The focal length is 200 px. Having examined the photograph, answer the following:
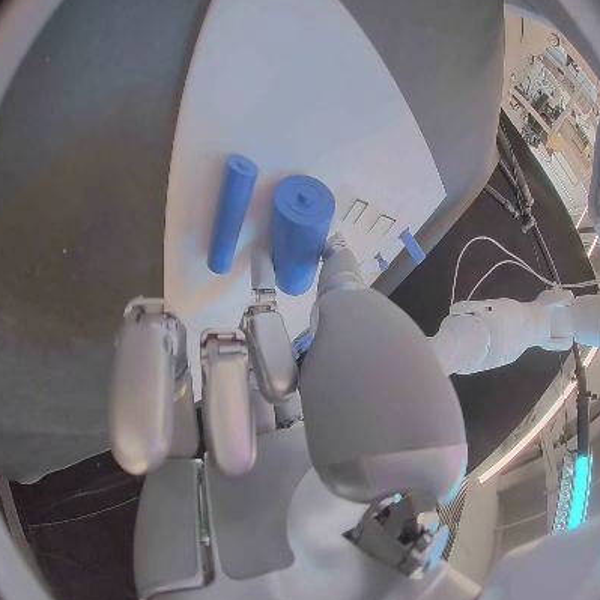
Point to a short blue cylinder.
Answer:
[300,233]

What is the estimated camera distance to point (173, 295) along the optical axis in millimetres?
114

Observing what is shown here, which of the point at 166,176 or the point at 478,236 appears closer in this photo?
the point at 166,176

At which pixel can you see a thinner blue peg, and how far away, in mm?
(232,215), 83 mm

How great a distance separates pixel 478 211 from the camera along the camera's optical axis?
0.506 m

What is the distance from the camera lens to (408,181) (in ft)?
0.575

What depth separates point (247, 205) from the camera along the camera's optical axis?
0.085 metres

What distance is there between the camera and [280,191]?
95 mm

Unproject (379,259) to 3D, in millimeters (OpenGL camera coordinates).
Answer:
(106, 44, -258)

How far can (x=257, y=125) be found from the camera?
74 millimetres

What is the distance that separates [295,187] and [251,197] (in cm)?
2.3

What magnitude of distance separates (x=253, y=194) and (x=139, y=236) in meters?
0.059

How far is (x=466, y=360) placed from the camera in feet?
0.882

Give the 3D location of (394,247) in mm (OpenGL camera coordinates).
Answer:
(148, 67, -295)

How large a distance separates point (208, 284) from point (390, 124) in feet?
0.492

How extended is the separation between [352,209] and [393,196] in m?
0.076

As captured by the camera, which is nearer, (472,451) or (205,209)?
(205,209)

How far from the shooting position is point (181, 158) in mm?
65

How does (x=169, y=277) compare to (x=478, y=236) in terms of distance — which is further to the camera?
(x=478, y=236)
